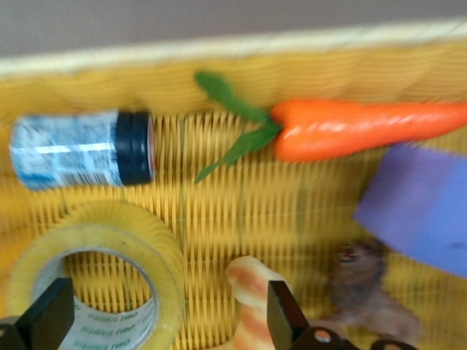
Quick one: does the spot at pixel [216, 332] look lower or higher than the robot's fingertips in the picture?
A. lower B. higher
A
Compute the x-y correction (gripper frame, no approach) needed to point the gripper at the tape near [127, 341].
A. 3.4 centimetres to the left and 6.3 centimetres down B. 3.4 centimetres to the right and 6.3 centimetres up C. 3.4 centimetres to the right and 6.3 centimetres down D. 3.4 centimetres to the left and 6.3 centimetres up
A
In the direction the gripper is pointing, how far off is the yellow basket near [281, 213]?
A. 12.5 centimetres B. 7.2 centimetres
B
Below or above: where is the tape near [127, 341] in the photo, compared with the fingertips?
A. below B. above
A
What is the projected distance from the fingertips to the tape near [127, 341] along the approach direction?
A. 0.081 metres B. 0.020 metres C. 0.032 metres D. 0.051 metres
D
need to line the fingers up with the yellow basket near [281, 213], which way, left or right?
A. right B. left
A
